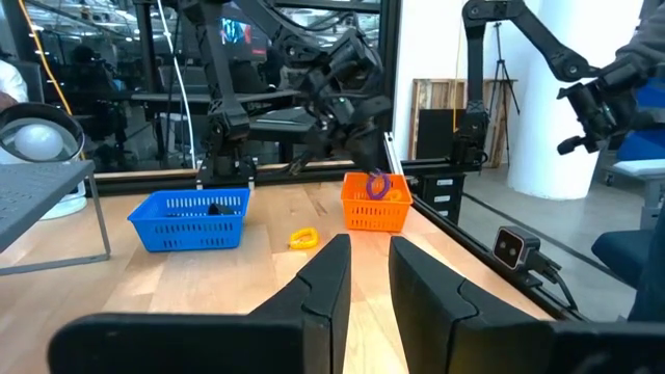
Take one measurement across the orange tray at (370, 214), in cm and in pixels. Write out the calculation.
Real size ≈ 10.6 cm
Edges: (342, 200), (410, 204)
Apparent size = √((410 - 342)² + (204 - 200)²) = 68 px
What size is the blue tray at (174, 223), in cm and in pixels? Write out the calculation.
Real size ≈ 14.2 cm
Edges: (132, 222), (243, 217)
Apparent size = √((243 - 132)² + (222 - 217)²) = 111 px
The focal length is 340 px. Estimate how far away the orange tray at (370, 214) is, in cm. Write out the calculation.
Distance = focal length × real size / apparent size = 340 × 10.6 / 68 = 53.0 cm
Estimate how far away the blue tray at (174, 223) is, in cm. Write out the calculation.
Distance = focal length × real size / apparent size = 340 × 14.2 / 111 = 43.5 cm
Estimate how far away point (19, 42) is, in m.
2.063
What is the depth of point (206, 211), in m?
0.543
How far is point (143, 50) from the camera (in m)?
1.199
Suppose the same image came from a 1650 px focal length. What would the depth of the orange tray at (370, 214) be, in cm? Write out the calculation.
Distance = focal length × real size / apparent size = 1650 × 10.6 / 68 = 257.2 cm
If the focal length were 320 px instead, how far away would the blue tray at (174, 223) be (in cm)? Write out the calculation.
Distance = focal length × real size / apparent size = 320 × 14.2 / 111 = 40.9 cm
